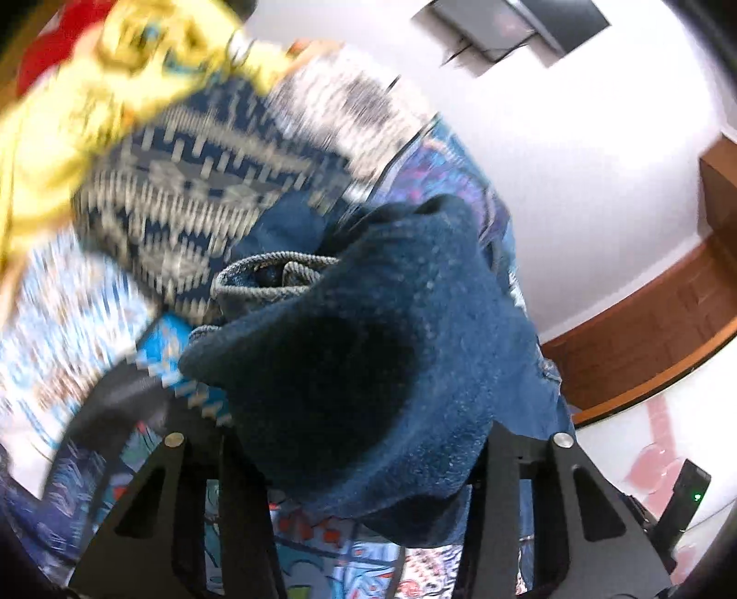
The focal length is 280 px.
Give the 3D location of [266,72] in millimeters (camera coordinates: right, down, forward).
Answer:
(-140, -309, 276)

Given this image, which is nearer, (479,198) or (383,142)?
(383,142)

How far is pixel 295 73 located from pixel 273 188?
0.758ft

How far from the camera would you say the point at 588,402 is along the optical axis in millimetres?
1387

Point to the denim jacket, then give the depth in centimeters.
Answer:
(369, 323), 5.5 centimeters

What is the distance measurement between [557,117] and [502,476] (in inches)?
60.77

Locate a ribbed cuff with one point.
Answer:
(272, 277)

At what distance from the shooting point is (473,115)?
105.8 centimetres

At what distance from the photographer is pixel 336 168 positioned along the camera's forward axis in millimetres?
341

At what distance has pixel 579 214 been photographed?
1.269 metres

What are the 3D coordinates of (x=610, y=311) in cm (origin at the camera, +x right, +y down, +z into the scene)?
(184.4, 10.5, 157.4)

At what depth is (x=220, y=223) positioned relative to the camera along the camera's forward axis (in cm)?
17.9

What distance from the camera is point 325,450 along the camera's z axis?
5.8cm

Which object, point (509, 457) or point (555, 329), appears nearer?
point (509, 457)

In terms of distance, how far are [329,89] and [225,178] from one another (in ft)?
0.875

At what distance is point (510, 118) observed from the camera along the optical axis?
101.6 cm

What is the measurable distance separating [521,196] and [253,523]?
64.52 inches

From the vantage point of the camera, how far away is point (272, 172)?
234 millimetres

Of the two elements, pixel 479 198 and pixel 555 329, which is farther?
pixel 555 329
